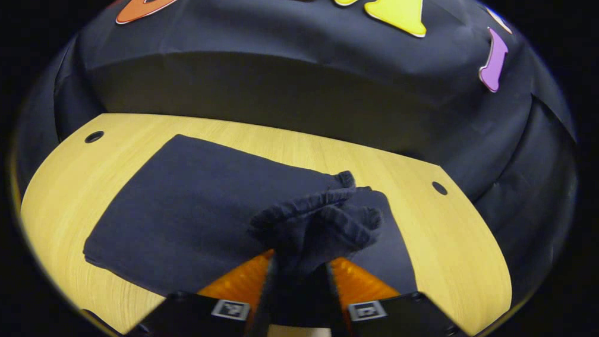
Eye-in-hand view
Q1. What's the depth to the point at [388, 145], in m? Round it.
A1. approximately 0.43 meters

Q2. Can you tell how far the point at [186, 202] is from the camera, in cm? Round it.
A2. approximately 18 centimeters

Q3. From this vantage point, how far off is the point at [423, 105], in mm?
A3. approximately 334 millimeters

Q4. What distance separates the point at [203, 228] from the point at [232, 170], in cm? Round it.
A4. approximately 10 centimeters

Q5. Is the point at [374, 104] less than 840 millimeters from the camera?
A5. yep

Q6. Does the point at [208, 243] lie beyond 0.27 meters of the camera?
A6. nope

